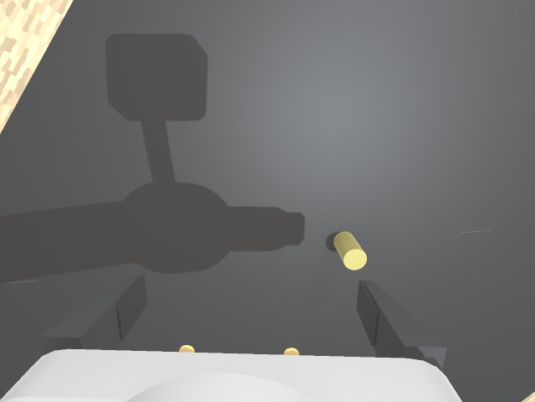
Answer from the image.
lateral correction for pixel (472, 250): 0.174 meters right
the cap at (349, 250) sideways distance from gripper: 0.064 meters right
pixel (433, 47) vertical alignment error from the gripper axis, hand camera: 0.129 meters up
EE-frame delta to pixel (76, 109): 0.127 meters left, then 0.089 meters up, then 0.085 meters forward
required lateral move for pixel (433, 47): right
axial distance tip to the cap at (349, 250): 0.063 meters
